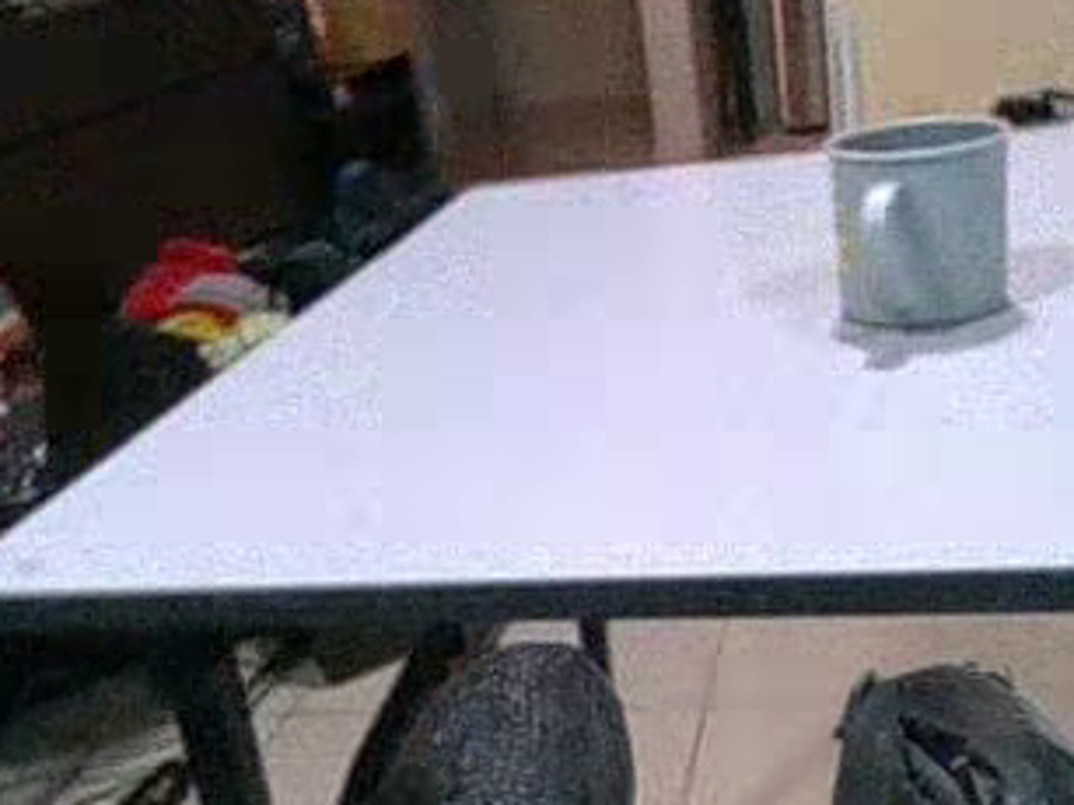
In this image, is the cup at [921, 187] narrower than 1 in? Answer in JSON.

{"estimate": false}

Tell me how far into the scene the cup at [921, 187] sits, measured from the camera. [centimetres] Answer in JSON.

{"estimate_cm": 60.5}

